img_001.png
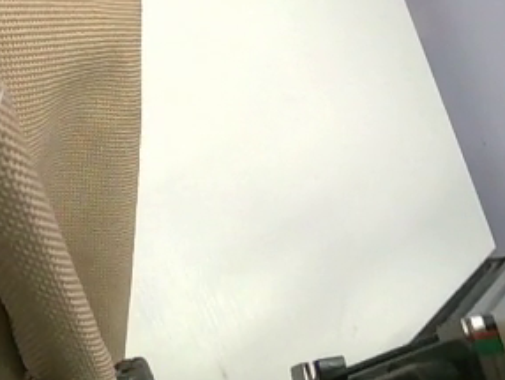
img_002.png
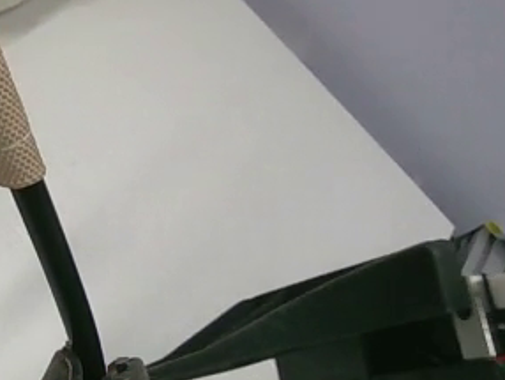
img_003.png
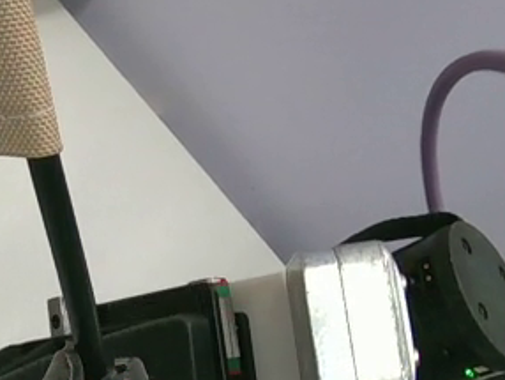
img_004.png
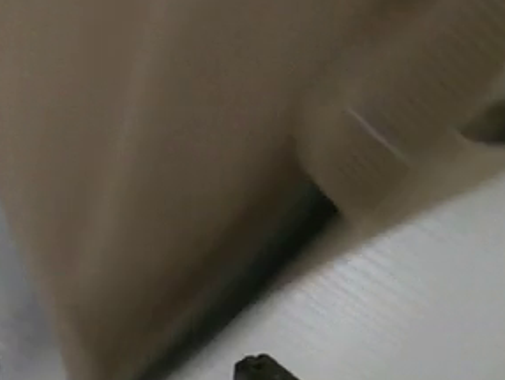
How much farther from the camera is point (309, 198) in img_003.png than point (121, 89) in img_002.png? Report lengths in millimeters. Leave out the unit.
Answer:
213
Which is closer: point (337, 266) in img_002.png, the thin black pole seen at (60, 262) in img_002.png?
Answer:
thin black pole seen at (60, 262) in img_002.png
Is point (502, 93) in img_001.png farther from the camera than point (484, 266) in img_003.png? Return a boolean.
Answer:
True
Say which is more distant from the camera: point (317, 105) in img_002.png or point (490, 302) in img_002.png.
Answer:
point (317, 105) in img_002.png
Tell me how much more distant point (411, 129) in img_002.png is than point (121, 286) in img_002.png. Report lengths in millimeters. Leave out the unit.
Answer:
272
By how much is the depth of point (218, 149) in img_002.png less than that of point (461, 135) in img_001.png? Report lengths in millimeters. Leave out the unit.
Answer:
180
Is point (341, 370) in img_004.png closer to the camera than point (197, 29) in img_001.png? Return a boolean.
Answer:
True
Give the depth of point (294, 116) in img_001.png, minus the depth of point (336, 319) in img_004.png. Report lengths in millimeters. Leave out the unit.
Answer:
267
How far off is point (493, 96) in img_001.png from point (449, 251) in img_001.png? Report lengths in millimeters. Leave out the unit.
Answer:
164
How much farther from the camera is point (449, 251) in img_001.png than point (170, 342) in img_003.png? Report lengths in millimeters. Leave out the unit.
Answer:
464
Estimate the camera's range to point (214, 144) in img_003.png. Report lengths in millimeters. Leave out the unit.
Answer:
758
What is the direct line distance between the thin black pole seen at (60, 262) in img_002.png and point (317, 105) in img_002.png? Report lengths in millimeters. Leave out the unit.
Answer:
572
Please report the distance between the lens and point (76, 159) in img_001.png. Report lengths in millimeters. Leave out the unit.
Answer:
134
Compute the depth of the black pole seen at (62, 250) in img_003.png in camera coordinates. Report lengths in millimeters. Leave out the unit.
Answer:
124
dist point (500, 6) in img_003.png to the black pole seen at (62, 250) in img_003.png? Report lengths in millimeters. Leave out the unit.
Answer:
570
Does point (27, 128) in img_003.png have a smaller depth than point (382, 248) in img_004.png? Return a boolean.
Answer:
True
